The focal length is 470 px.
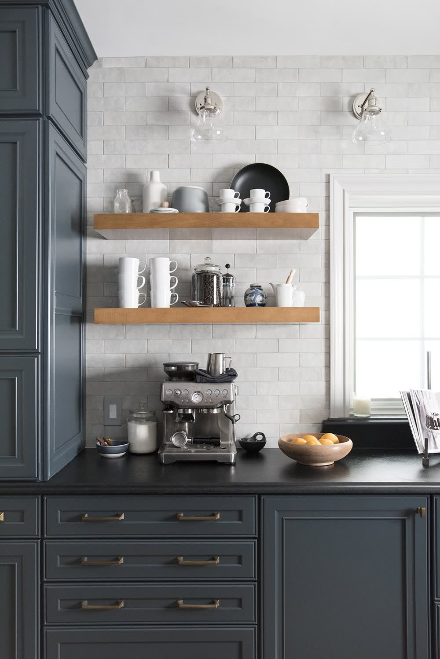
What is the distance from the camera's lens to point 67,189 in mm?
2088

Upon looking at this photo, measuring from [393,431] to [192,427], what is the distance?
1019mm

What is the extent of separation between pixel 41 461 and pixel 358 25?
2380mm

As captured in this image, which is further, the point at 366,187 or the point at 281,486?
the point at 366,187

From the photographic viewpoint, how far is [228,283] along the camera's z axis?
2285mm

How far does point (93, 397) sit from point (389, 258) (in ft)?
5.75

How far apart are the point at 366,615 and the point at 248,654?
47cm

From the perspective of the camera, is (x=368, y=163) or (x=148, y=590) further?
(x=368, y=163)

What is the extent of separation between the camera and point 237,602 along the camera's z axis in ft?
5.84

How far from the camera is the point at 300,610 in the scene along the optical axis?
1769 mm

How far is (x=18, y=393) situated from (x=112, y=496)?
1.77 feet

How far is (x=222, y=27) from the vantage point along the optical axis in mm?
2168

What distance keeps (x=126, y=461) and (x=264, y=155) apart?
1.66m

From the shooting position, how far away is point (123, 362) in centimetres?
240

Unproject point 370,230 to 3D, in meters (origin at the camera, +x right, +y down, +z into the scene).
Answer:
(0.82, -0.54, 2.54)

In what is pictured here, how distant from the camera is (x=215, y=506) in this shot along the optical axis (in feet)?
5.88

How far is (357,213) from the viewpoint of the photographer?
251 centimetres

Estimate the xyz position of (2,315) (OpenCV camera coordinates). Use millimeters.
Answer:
(-843, -54, 1803)

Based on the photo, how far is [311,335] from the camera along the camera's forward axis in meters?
2.41

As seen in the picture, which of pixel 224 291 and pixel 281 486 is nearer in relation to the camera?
pixel 281 486

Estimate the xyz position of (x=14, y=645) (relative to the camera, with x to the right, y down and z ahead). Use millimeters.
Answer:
(-775, 1192, 1758)
